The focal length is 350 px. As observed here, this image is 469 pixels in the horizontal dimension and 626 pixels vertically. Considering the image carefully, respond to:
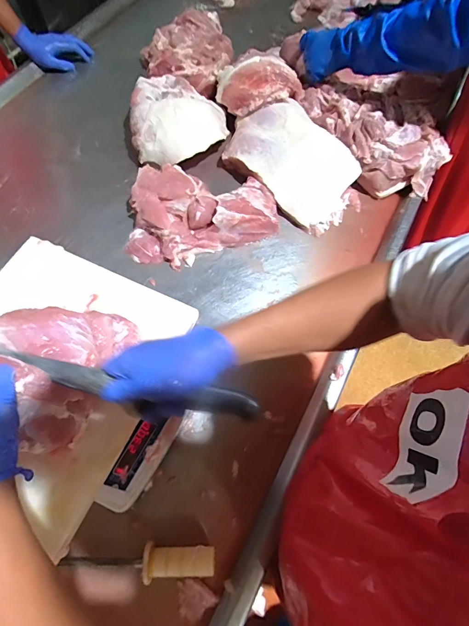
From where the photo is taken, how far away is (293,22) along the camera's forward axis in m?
1.12

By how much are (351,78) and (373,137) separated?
9.80 inches

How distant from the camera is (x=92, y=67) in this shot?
3.314 ft

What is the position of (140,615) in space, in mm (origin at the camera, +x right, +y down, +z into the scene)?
(-137, 437, 500)

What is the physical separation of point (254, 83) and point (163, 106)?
8.97 inches

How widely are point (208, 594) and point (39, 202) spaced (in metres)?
1.13

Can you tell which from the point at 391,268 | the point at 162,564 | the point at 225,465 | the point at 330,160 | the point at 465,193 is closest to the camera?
the point at 391,268

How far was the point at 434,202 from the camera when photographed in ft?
2.95

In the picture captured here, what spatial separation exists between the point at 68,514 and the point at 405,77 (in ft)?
3.84

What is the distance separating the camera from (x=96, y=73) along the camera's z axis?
102.0 cm

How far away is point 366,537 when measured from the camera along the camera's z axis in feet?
0.87

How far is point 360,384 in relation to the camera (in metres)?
1.50

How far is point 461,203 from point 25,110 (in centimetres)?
124.7

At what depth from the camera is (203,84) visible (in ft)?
3.00

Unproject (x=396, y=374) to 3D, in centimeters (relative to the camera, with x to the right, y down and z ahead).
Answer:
(68.6, 26.2, 146.5)

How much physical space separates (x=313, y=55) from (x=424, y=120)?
320mm

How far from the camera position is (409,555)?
0.23 metres

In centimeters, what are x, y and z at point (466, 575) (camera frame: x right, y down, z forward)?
(12.7, 14.4, 18.9)

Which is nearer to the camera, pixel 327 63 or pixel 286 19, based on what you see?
pixel 327 63

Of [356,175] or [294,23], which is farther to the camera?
[294,23]

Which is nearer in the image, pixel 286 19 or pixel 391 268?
pixel 391 268

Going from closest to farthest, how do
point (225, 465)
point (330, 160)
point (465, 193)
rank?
point (225, 465)
point (330, 160)
point (465, 193)

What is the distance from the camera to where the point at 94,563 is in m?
0.53
